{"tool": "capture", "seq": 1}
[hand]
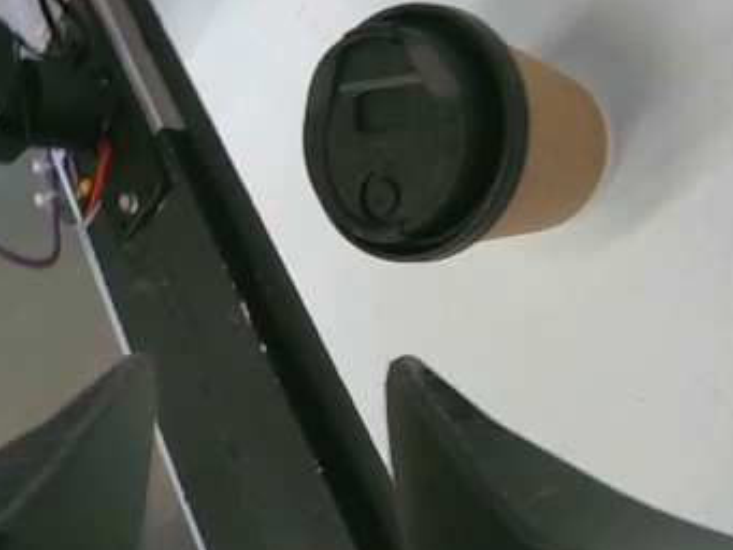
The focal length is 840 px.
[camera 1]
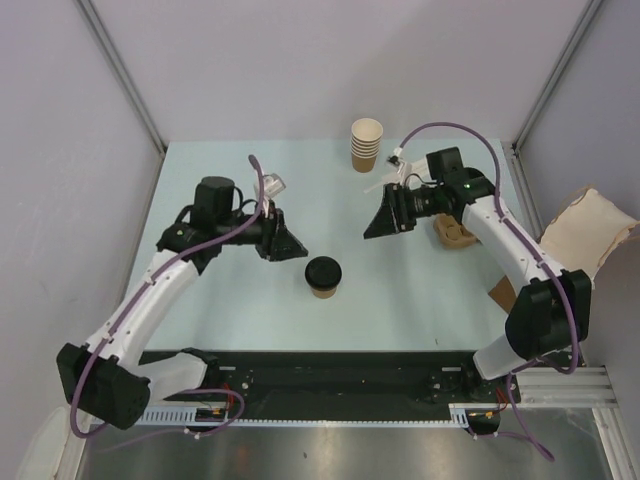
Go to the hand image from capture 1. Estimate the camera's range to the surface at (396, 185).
287 millimetres.
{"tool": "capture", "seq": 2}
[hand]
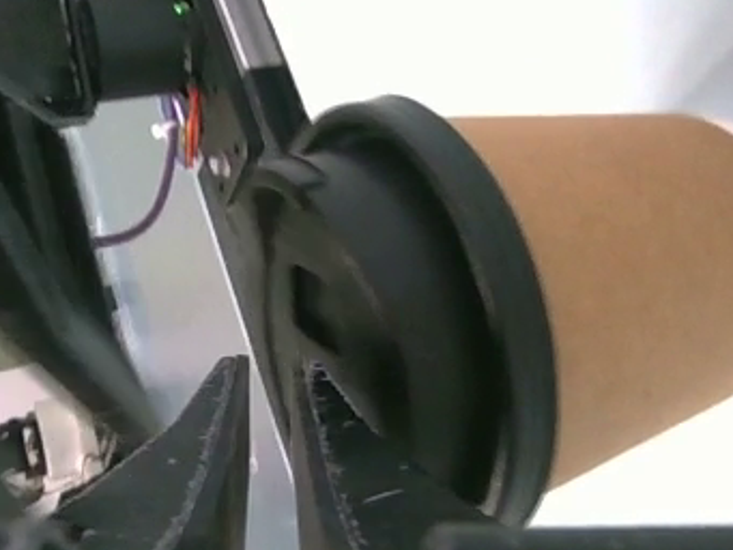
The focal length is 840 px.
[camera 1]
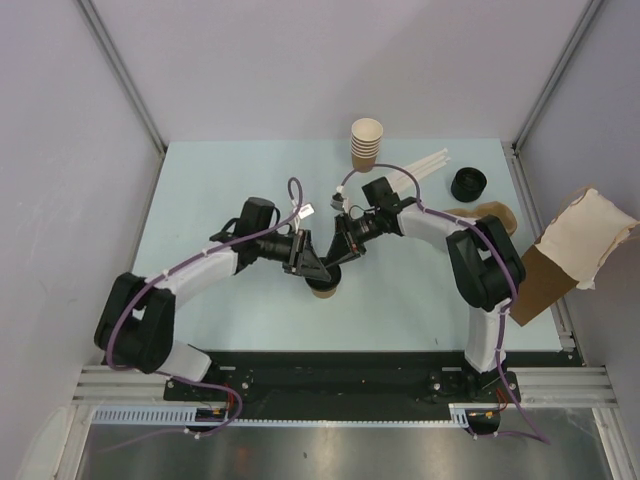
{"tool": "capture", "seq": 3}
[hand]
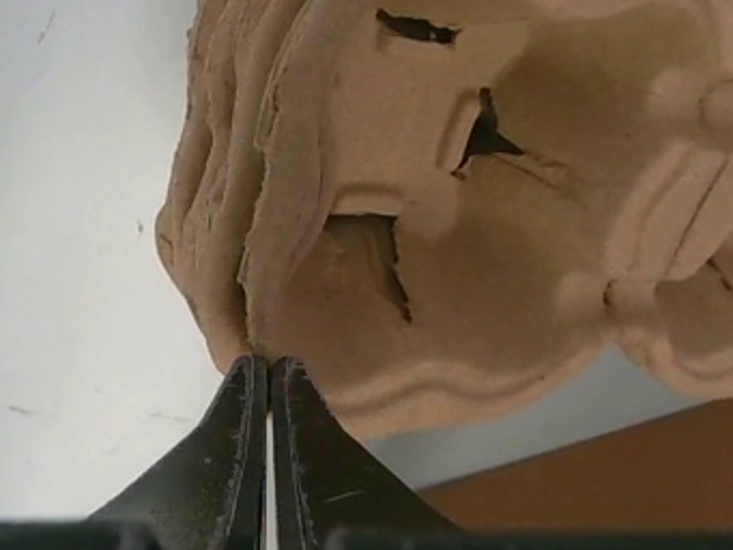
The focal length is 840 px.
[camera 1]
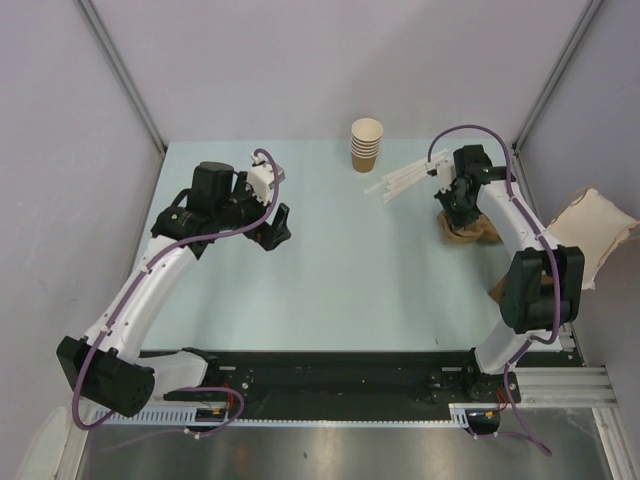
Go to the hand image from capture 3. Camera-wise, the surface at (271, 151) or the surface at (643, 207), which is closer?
Should be the surface at (271, 151).
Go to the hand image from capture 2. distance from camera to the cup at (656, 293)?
148 millimetres from the camera.
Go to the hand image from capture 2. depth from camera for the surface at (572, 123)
Close to 167 millimetres.
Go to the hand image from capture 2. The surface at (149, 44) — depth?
I'd say 456 millimetres.
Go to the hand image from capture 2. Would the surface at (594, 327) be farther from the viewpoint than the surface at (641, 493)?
No.
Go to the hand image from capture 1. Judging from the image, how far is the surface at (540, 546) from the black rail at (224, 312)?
Around 452 millimetres, point to point.
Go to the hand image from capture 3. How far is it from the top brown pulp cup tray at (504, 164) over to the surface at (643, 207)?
Roughly 41 millimetres in a straight line.
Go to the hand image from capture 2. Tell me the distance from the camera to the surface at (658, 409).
Looks like 156 millimetres.
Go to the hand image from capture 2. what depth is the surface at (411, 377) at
Somewhere near 130 millimetres.
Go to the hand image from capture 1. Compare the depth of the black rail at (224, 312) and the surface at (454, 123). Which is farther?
I'd go with the black rail at (224, 312).
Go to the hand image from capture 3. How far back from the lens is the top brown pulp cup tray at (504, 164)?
Maybe 220 millimetres.
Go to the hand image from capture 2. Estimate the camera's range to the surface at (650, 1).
Maybe 207 millimetres.
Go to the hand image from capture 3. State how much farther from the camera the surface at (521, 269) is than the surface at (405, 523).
by 124 millimetres
